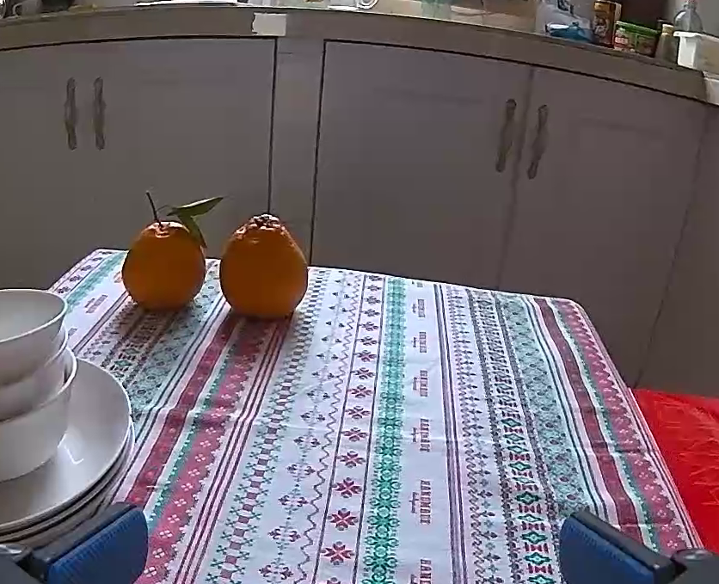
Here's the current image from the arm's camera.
Query: distance from camera to the surface at x=291, y=105?
Result: Around 44.5 in.
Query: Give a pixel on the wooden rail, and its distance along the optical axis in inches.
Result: I don't see the wooden rail anywhere in the frame.
Query: Find the table. Give the pixel, then the depth in inches.
Result: x=396, y=446, 16.7 in
